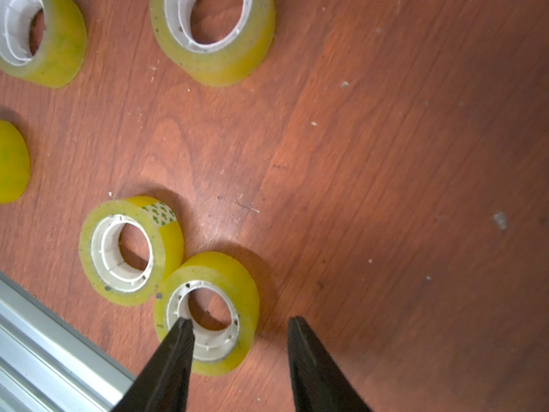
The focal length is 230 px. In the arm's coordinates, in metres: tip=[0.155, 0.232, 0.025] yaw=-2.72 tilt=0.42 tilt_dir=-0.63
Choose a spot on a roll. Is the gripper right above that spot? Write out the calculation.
Roll: at (214, 271)
Spot straight below the gripper: (248, 328)
Offset right in the image ≈ -0.014 m
Offset up in the image ≈ 0.022 m
Image right, in the arm's axes = (cos(yaw), sin(yaw)) = (cos(-2.72), sin(-2.72)) = (-0.912, -0.409)
Image up, in the arm's axes = (-sin(yaw), cos(yaw)) = (0.409, -0.912)
Move = offset right × image right + offset up × image up = -0.014 × (-0.912, -0.409) + 0.022 × (0.409, -0.912) = (0.022, -0.014) m
Goal = tip + move = (0.155, 0.232) + (0.022, -0.014) = (0.177, 0.218) m
Distance to move = √(0.022² + (-0.014)²) = 0.026 m
Lined up (within 0.02 m)? 0.026 ≥ 0.02, so no
